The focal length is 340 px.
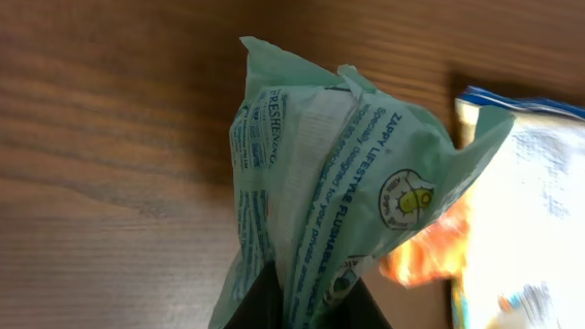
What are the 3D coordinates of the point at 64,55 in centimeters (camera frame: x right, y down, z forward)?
(-11.1, -5.3, 16.4)

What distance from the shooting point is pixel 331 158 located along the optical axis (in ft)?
0.233

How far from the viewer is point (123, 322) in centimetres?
17.8

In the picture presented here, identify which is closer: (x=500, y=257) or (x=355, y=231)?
(x=355, y=231)

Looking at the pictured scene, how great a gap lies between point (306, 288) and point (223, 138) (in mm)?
129

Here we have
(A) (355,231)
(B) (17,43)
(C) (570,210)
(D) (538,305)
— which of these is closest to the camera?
(A) (355,231)

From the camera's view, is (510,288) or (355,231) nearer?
(355,231)

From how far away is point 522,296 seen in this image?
0.667ft

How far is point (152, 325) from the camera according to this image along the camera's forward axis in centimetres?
18.2

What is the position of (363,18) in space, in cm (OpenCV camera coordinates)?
(4.3, -8.9, 20.1)

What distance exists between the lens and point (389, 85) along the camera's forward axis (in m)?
0.208

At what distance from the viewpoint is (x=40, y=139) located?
163mm

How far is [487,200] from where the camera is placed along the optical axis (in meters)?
0.191

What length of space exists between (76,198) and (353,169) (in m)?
0.157

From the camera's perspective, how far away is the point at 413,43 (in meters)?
0.211

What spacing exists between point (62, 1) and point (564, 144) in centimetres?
28.0

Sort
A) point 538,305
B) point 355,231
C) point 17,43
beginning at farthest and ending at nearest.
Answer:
point 538,305 → point 17,43 → point 355,231

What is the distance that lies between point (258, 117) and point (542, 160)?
17.9 cm

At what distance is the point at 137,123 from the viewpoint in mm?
174

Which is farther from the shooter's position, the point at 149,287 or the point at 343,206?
the point at 149,287

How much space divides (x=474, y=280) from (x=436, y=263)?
0.113 feet

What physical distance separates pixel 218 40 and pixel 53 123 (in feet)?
0.299

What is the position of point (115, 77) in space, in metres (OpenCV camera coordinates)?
(-0.089, -0.044, 0.170)
